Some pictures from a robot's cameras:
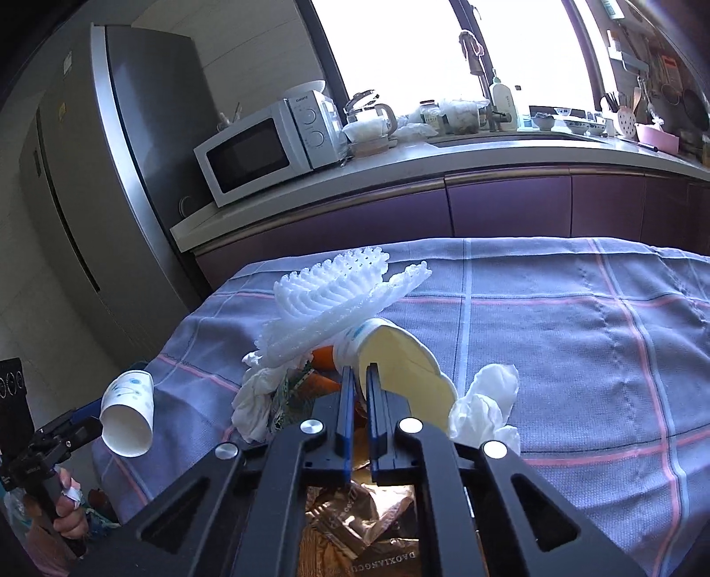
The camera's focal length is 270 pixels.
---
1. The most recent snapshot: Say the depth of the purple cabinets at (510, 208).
That's 20.6 inches.
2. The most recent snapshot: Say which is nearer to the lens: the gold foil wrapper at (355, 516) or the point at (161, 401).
Going with the gold foil wrapper at (355, 516).
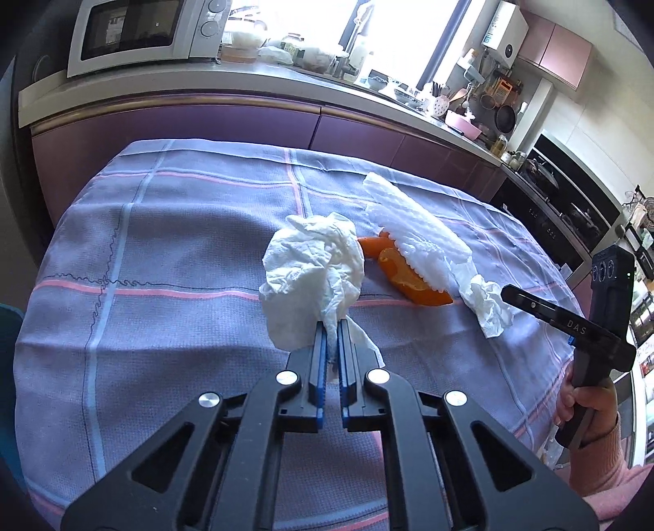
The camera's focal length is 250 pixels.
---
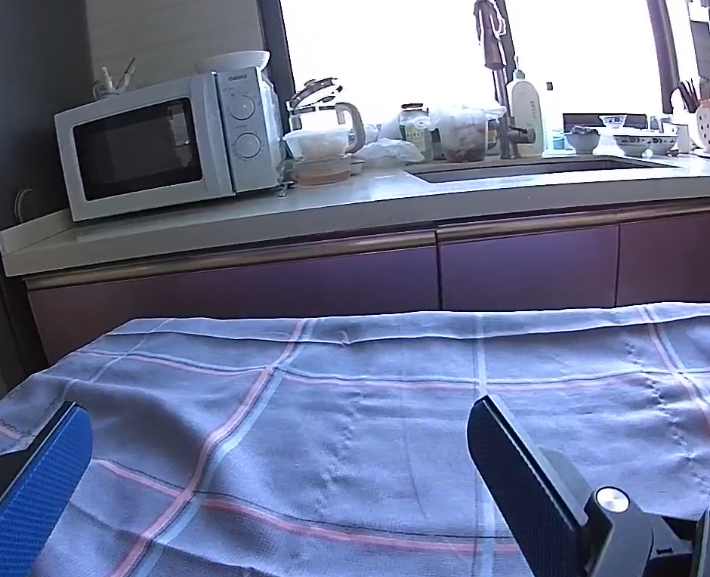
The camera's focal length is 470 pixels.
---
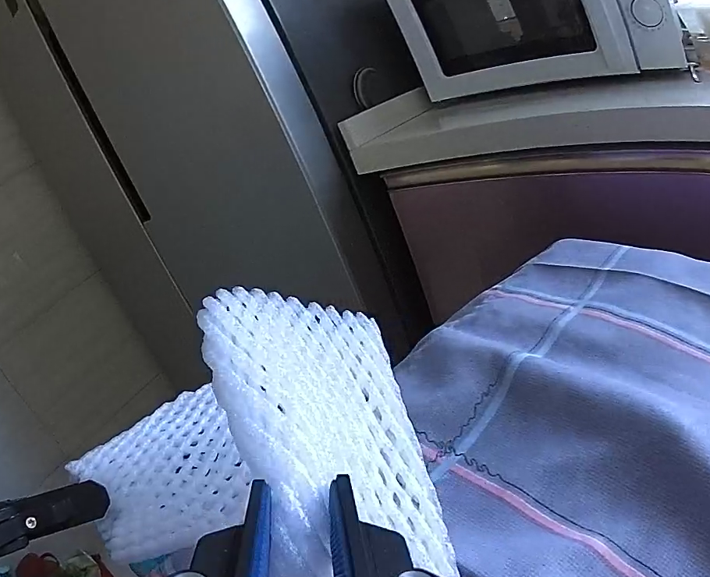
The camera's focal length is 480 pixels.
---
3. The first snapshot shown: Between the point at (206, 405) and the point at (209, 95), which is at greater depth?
My answer is the point at (209, 95).
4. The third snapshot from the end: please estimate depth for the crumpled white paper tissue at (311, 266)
Approximately 4.8 inches.
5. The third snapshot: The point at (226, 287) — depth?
I'd say 27.2 inches.
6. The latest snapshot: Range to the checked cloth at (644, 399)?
7.9 inches.
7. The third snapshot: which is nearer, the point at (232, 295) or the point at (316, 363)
It looks like the point at (316, 363) is nearer.
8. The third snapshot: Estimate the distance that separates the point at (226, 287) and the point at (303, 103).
Around 24.3 inches, point to point.
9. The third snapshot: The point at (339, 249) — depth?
The depth is 26.8 inches.
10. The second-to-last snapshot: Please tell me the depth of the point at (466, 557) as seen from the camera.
About 7.4 inches.
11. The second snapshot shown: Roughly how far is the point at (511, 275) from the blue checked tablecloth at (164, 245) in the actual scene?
My estimate is 18.1 inches.
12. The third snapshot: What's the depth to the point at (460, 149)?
43.9 inches from the camera.
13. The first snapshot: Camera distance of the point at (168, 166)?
That's 24.9 inches.
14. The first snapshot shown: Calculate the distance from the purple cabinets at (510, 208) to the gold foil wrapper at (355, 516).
Best guess: 25.2 inches.
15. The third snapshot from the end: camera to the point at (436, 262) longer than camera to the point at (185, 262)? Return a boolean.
true
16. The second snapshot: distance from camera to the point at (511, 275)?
The camera is 13.2 inches from the point at (511, 275).
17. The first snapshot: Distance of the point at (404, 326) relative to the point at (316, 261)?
About 7.8 inches, straight-line.
